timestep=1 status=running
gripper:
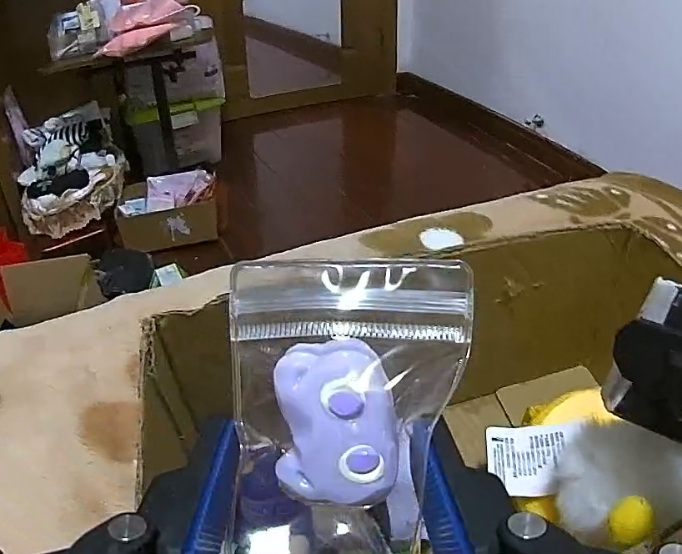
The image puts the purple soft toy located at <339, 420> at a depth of 11 cm.
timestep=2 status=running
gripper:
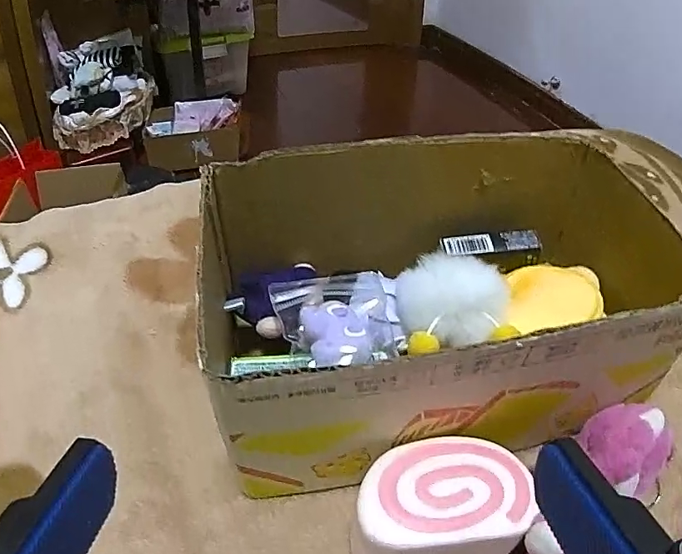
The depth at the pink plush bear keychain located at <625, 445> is 20 cm.
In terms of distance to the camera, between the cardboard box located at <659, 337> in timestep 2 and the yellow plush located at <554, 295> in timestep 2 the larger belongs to the yellow plush.
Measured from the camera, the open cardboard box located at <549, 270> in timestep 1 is 24 cm away.
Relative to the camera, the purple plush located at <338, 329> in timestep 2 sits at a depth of 23 cm.
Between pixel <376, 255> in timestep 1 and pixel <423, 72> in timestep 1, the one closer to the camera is pixel <376, 255> in timestep 1.
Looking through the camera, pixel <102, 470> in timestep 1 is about 25 cm away.
